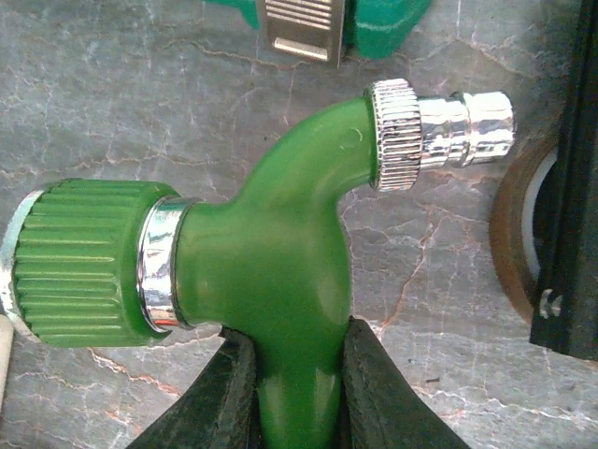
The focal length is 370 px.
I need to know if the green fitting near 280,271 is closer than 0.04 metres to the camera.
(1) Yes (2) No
2
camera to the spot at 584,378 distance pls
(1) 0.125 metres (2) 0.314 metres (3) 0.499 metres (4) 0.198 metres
1
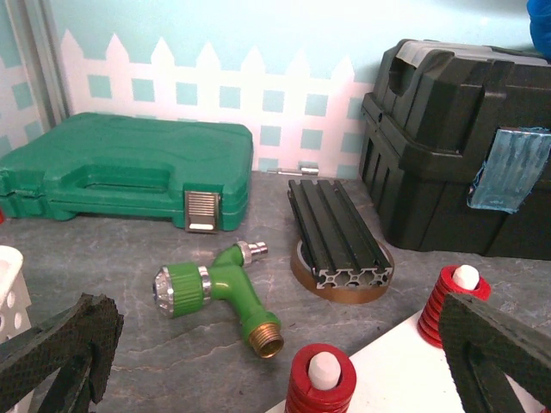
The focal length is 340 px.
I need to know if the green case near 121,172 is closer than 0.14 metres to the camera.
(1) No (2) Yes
1
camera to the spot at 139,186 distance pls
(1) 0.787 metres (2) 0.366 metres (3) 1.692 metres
2
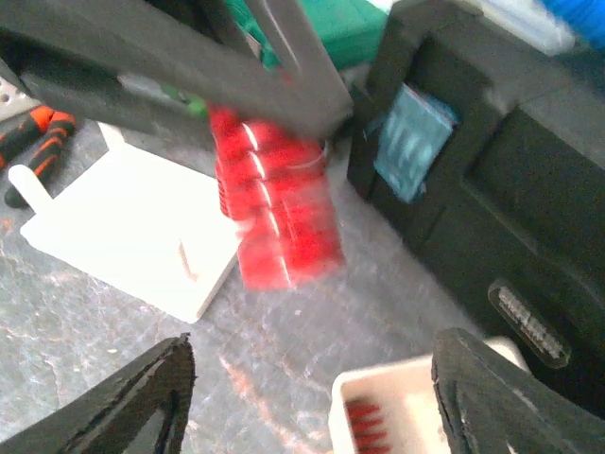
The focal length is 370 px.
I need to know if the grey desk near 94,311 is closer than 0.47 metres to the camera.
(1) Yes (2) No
1
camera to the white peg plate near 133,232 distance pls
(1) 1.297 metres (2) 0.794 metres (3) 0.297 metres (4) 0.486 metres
3
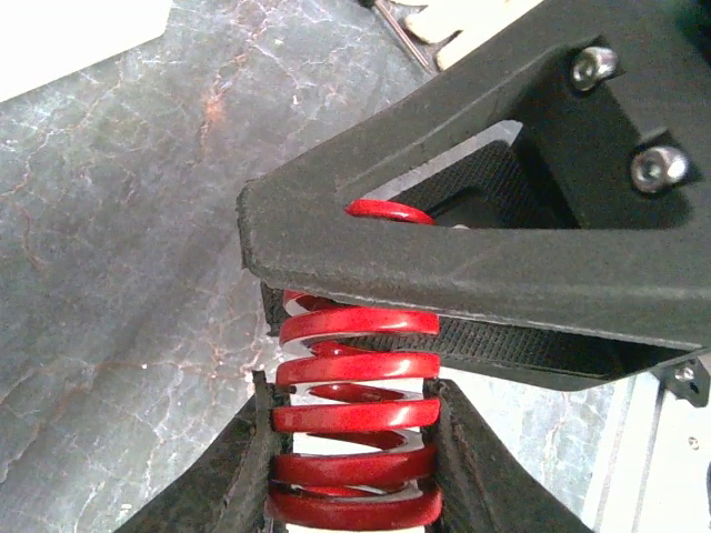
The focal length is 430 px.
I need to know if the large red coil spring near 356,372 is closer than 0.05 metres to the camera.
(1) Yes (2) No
2
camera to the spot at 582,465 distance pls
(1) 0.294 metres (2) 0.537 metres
1
